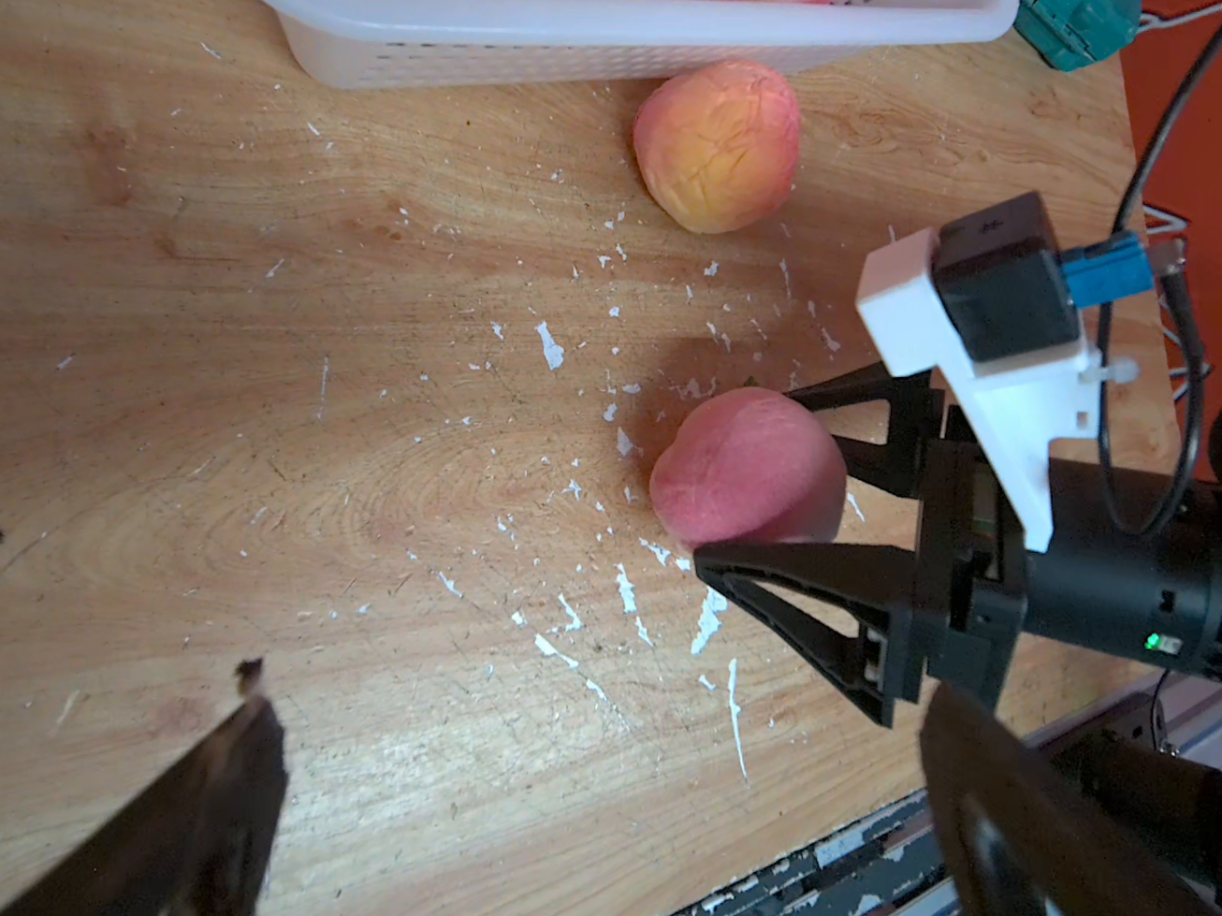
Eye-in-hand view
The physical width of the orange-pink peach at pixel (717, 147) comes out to 70 mm.
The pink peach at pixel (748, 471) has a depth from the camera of 233 mm.
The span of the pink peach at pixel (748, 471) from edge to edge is 74 mm.
